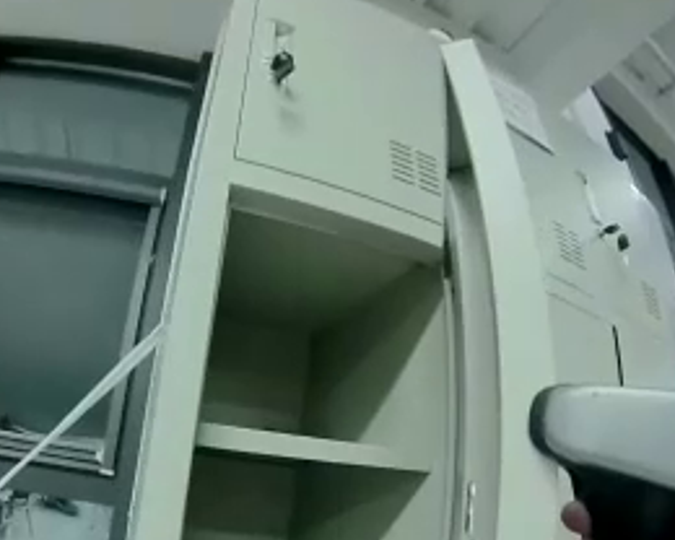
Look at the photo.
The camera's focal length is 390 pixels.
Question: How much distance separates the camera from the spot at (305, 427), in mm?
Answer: ~679 millimetres

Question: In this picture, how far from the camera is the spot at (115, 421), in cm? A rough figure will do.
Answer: ~76 centimetres

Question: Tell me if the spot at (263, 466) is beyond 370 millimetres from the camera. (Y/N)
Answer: Y

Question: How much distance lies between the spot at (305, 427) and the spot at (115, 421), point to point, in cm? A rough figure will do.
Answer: ~47 centimetres

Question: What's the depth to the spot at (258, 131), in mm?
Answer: ~397 millimetres

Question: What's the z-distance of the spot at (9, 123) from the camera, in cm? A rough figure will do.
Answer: ~115 centimetres

